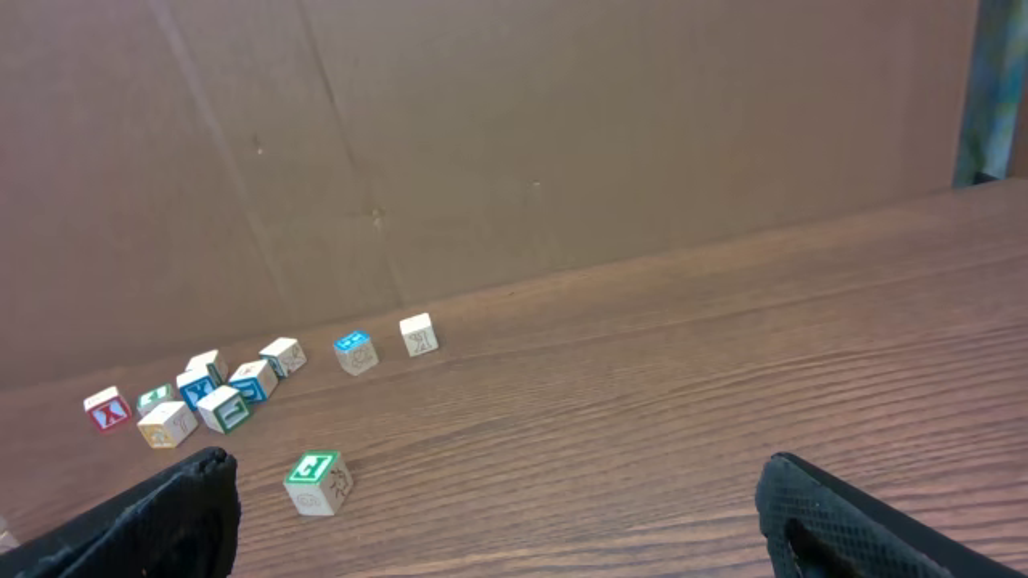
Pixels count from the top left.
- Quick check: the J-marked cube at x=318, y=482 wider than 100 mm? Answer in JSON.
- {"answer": false}
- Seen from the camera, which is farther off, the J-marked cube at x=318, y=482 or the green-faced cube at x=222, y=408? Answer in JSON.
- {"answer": "green-faced cube"}
